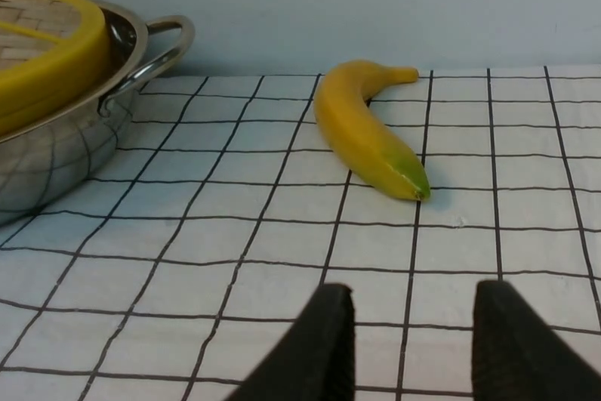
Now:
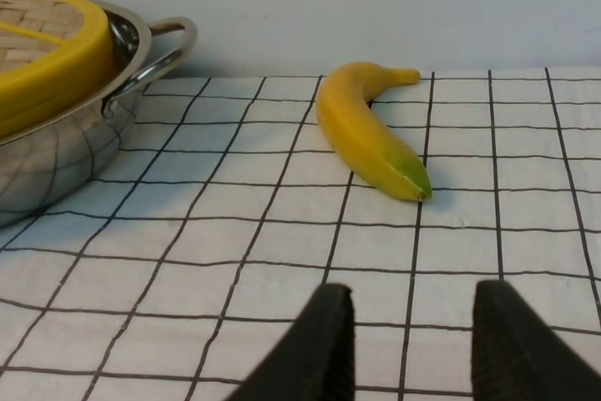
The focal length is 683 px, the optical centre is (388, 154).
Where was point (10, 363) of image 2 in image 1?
[5, 363]
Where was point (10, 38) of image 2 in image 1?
[6, 37]
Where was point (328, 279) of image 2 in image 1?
[326, 279]
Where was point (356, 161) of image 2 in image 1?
[354, 160]
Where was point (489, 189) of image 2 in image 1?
[488, 188]
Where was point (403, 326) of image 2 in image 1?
[402, 326]
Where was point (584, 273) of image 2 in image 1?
[584, 273]
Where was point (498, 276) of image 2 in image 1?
[497, 276]
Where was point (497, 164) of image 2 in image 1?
[495, 163]
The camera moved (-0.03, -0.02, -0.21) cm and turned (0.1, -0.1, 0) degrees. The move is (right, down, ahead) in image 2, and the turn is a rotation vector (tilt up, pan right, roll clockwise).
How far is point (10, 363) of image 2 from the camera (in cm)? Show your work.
Match in image 1: (5, 363)
Lens distortion: small
Without the rotation = (5, 363) rotated by (-0.1, 0.1, 0) degrees = (6, 364)
Shift in x = 6 - 10 = -4 px, too small to triangulate
Depth ~ 34.2 cm
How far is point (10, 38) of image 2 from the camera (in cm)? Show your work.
Match in image 1: (6, 37)
Lens distortion: small
Without the rotation = (6, 37) rotated by (-0.1, 0.1, 0) degrees = (8, 38)
Shift in x = 8 - 10 = -2 px, too small to triangulate
Depth ~ 46.2 cm
